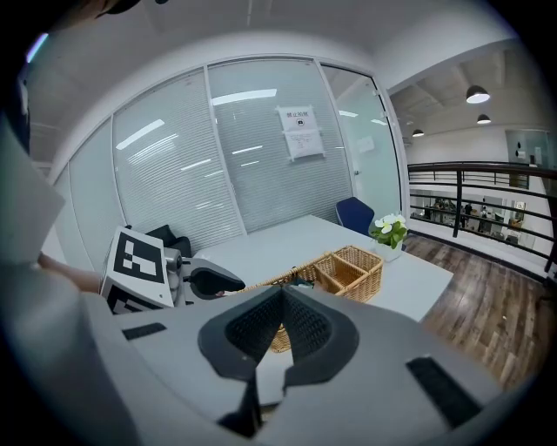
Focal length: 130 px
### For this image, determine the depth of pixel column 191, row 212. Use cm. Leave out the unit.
94.3

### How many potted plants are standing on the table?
There is one potted plant on the table.

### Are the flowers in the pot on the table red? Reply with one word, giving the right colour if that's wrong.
White

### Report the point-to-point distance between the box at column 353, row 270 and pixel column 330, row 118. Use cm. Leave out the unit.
138.4

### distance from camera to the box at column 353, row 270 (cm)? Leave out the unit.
28.2

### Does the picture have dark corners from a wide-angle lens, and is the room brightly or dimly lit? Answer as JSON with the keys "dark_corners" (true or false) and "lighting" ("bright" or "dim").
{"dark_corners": true, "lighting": "bright"}

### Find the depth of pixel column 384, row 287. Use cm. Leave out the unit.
27.6

